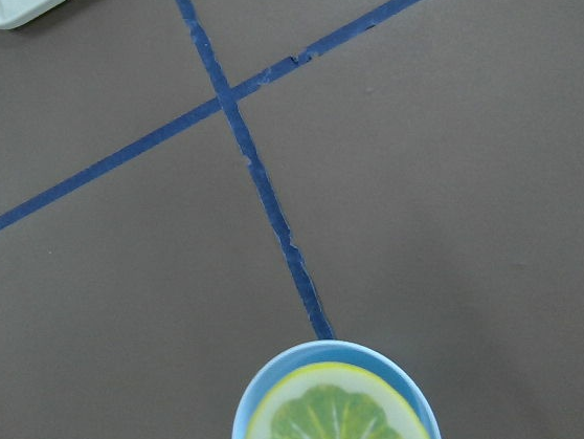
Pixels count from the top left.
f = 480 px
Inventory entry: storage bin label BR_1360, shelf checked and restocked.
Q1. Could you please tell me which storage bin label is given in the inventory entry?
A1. The storage bin label is BR_1360.

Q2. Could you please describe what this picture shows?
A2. A light blue round container with a yellow-green citrus slice at its top sits at the bottom of the view, on a grey surface crossed by strips of blue tape, with the edge of a pale object in the top left corner.

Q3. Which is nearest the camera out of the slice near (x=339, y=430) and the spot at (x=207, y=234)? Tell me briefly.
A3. Should be the slice near (x=339, y=430).

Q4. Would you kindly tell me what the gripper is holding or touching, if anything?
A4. No gripper fingers are visible, so I'm afraid I can't tell whether it is holding or touching anything.

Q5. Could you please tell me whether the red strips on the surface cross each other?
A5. They do cross, but the strips are actually blue rather than red.

